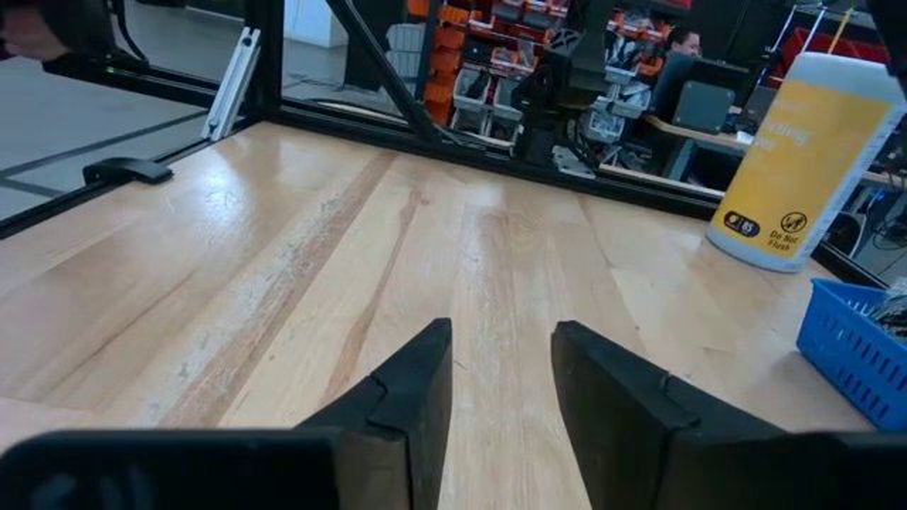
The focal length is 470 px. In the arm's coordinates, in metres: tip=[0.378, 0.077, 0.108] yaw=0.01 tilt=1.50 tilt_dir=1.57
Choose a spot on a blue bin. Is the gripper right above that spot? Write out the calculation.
Blue bin: at (852, 349)
Where the gripper would land: below the image
Error right in the image ≈ 0.276 m
Error up in the image ≈ 0.169 m
Image right, in the arm's axes = (cos(yaw), sin(yaw)) = (cos(0.01), sin(0.01)) = (1.000, 0.010)
Image up, in the arm's axes = (-sin(yaw), cos(yaw)) = (-0.010, 1.000)
Move = error right · image right + error up · image up = 0.276 · (1.000, 0.010) + 0.169 · (-0.010, 1.000) = (0.274, 0.172) m
Goal = tip + move = (0.378, 0.077) + (0.274, 0.172) = (0.652, 0.249) m
Distance to move = √(0.274² + 0.172²) = 0.324 m
Lined up (within 0.02 m)? 0.324 ≥ 0.02, so no
